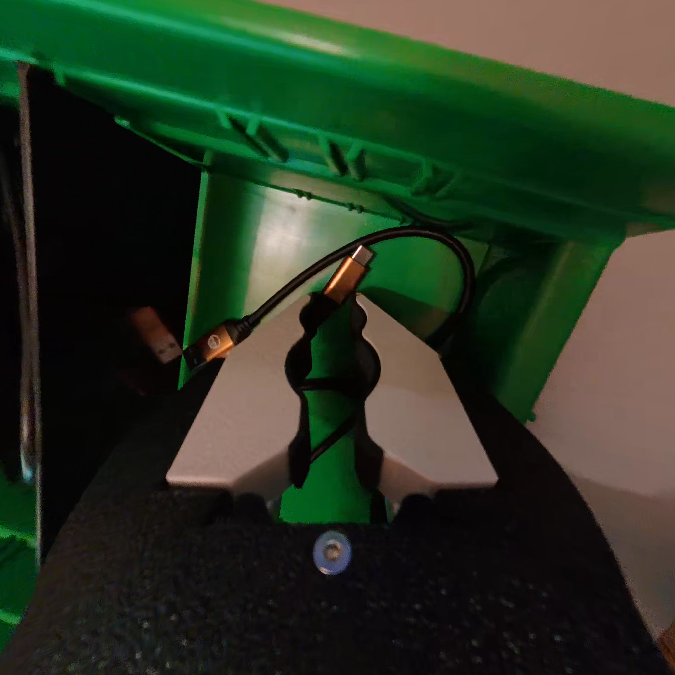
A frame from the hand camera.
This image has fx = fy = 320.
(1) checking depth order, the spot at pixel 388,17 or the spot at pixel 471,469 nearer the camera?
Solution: The spot at pixel 471,469.
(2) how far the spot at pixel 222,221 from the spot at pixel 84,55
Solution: 88 mm.
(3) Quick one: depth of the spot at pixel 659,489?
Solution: 166 mm.
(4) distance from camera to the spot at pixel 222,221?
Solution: 149 mm.
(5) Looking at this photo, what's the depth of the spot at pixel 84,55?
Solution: 61 mm.
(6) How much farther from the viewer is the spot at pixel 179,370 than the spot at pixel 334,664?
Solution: 131 mm.
